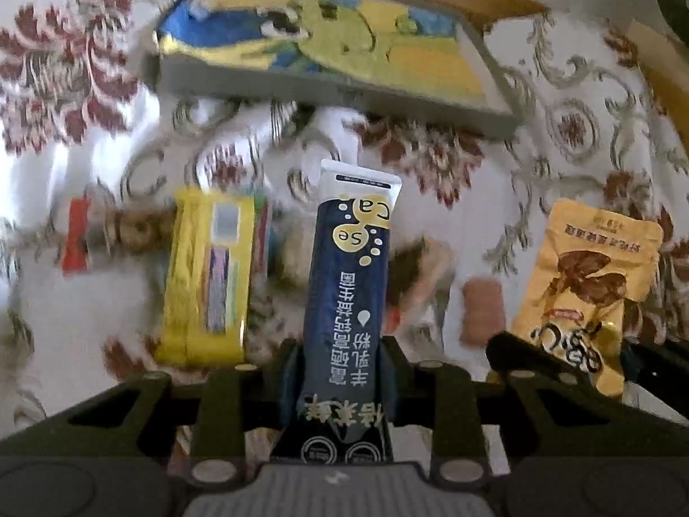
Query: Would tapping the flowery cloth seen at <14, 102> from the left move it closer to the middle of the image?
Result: Yes
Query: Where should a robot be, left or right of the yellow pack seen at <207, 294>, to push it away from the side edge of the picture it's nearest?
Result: Left
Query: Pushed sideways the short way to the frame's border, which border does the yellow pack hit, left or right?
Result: Left
